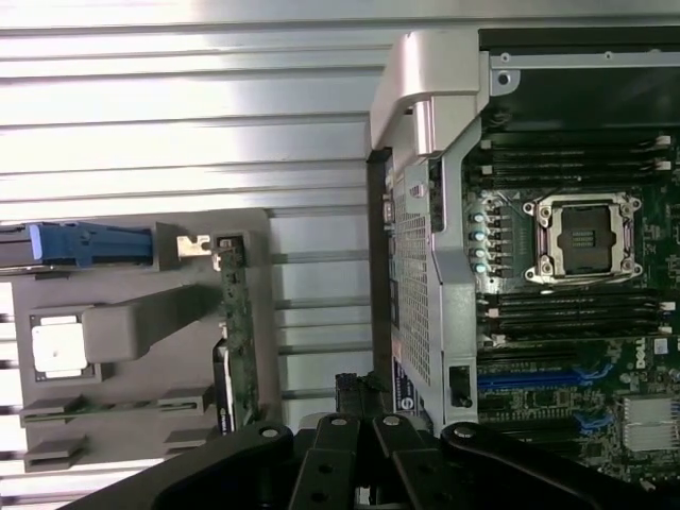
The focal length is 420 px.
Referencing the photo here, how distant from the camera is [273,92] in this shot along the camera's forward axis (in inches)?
14.07

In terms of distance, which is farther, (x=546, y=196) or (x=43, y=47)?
(x=43, y=47)

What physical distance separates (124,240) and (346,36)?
0.808 feet

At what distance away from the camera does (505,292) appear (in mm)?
348

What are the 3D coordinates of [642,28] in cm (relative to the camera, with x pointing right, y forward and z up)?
(14.3, 19.6, 10.9)

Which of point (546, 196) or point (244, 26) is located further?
point (244, 26)

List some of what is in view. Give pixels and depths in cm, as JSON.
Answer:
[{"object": "computer case", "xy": [425, 97], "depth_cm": 19.9}, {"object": "gpu", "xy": [237, 329], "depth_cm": 29.5}, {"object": "holder", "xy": [139, 319], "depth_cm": 22.2}]

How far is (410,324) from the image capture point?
0.27 metres

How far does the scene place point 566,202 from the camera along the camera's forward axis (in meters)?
0.35

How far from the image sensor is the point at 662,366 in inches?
14.02

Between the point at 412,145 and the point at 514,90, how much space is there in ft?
0.18

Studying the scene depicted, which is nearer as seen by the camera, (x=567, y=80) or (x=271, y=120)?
(x=567, y=80)

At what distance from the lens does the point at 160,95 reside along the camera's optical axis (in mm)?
356

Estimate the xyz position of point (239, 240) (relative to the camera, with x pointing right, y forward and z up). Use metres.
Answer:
(-0.075, 0.318, 0.015)

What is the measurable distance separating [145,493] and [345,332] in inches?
11.59

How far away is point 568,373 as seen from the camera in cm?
35.1

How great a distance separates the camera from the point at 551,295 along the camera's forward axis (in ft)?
1.14

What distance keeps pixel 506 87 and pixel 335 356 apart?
251mm
